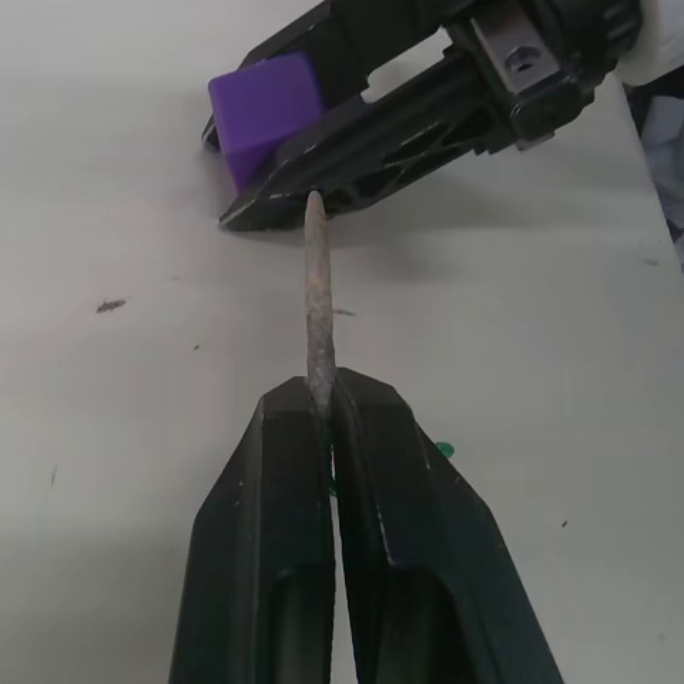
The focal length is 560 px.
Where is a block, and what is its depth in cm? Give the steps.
Location: (268, 101)
Endpoints: (218, 138), (321, 99)
Size in the image = sqrt((321 - 218)**2 + (138 - 99)**2) = 110 px
True size ~ 3.1 cm
Distance from the camera = focal length * true size / size in the image = 560 * 3.1 / 110 = 15.8 cm
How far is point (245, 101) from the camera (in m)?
0.160
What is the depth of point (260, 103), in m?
0.158
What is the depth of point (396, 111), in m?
0.139
